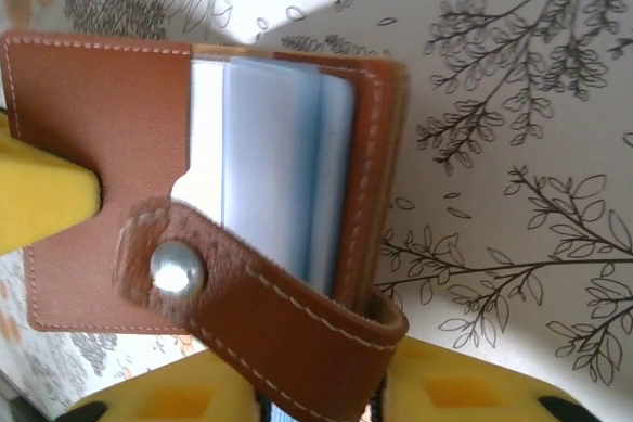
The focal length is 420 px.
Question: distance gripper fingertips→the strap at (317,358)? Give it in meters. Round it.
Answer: 0.03 m

